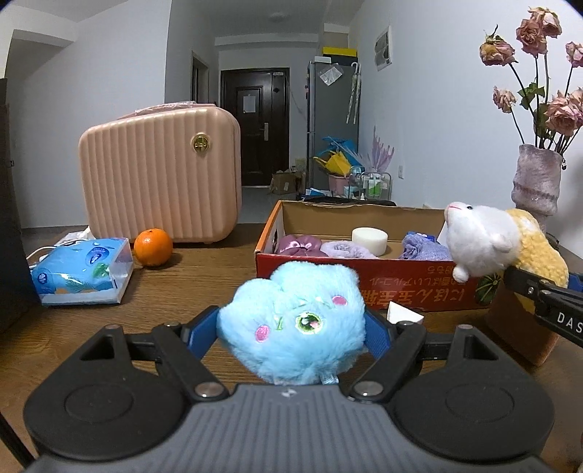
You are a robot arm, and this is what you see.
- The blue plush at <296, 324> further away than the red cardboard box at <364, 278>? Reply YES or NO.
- NO
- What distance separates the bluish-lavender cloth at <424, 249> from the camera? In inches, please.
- Its depth is about 13 inches.
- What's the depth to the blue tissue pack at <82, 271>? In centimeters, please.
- The blue tissue pack at <82, 271> sits about 27 centimeters away.
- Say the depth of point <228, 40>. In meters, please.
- About 3.47 meters from the camera.
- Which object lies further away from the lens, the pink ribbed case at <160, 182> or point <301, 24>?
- Point <301, 24>.
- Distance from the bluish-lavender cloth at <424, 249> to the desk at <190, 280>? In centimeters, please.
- Straight line: 32 centimeters.
